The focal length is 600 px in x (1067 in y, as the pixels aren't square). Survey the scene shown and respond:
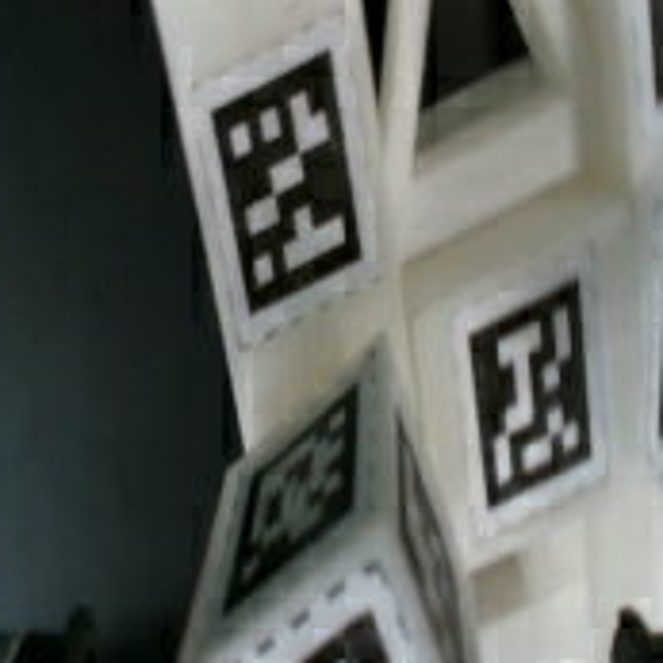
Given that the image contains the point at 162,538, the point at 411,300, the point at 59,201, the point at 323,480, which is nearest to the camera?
the point at 323,480

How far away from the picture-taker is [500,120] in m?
0.116

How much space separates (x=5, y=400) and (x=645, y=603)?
0.618ft

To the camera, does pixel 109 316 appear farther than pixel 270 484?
Yes

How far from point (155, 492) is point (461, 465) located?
0.431 ft

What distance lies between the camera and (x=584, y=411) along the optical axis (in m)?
0.112

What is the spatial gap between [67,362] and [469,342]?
145 mm

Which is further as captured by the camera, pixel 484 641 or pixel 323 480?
pixel 484 641

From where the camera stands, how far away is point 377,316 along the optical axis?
4.13 inches

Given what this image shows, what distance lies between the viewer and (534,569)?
205 mm

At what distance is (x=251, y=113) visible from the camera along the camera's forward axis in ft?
0.317

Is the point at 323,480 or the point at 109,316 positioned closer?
the point at 323,480

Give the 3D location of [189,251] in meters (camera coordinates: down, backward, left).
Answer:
(-0.015, -0.197, 0.046)

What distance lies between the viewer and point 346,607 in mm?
71

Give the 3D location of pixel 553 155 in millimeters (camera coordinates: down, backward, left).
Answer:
(-18, -112, -41)

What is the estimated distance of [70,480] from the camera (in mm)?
206

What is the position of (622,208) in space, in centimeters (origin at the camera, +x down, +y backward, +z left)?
(-1.2, -10.6, -5.0)

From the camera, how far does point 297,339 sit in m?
0.104

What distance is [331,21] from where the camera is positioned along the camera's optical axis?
0.096 m

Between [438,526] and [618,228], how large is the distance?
0.147 ft

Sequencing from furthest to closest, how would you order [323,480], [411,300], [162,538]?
[162,538], [411,300], [323,480]

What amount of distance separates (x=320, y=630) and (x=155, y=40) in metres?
0.144

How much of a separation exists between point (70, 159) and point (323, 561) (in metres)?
0.149
